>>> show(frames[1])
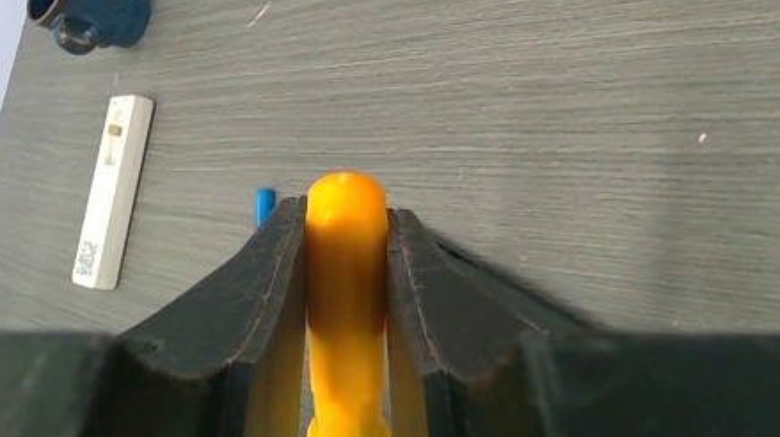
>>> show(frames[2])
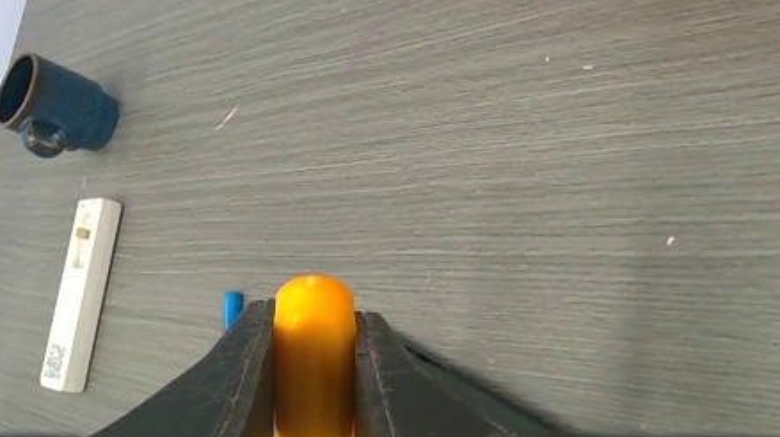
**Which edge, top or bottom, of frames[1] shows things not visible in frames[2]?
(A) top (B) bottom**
(B)

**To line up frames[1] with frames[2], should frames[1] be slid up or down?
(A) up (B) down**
(B)

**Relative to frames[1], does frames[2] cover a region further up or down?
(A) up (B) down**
(A)

